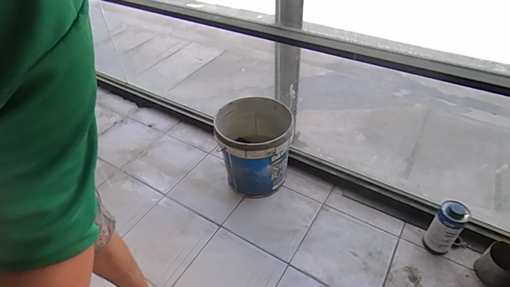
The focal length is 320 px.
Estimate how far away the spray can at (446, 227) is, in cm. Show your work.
Edges: (461, 202), (430, 252)
Actual span ≈ 19.8 cm
Apparent span = √((461 - 430)² + (252 - 202)²) = 59 px
Distance from the camera = focal length × actual span / apparent span = 320 × 19.8 / 59 = 107.4 cm
